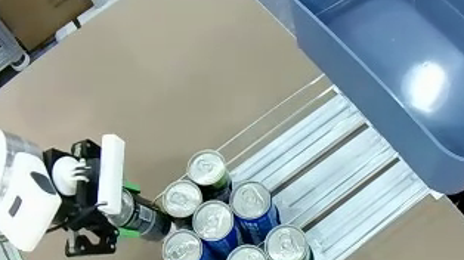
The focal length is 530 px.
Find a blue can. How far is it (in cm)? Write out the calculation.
Position in the image: (250, 201)
Opposite edges: (238, 219), (274, 203)
Size in pixels = √((274 - 238)² + (219 - 203)²) = 39 px
True size ≈ 4.9 cm
Depth = focal length × true size / size in pixels = 530 × 4.9 / 39 = 66.6 cm
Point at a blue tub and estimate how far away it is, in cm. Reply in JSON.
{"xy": [418, 31], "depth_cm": 59.5}
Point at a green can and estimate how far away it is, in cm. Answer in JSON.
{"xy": [287, 245], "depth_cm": 63.0}
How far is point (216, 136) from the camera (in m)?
0.850
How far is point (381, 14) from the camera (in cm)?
60.8
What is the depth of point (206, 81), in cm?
88.7
